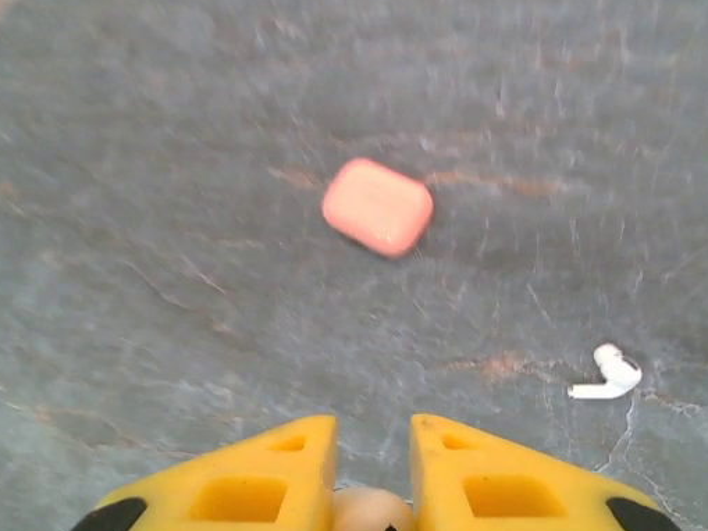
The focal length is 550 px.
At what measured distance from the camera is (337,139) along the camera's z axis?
344 mm

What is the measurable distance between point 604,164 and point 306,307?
18.3 centimetres

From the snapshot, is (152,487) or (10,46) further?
(10,46)

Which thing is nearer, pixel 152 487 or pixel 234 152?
pixel 152 487

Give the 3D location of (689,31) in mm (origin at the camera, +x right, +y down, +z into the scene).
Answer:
(197, -138, 303)

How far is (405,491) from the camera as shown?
264 mm

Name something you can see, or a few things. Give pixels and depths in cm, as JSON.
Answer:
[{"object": "pink case", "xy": [377, 206], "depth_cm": 29.7}]

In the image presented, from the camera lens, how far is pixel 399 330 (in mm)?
291

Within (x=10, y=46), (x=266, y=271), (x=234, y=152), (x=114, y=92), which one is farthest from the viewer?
(x=10, y=46)

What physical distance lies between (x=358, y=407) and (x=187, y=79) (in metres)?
0.27

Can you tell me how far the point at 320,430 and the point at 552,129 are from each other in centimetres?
27.2

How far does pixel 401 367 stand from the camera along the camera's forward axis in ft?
0.93

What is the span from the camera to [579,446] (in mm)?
249

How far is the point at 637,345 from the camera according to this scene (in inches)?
10.08

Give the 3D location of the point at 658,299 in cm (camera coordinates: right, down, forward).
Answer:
(14.9, 1.7, 26.0)

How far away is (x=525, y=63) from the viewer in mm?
325

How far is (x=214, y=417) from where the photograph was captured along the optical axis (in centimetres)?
30.4

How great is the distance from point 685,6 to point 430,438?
34.7 cm
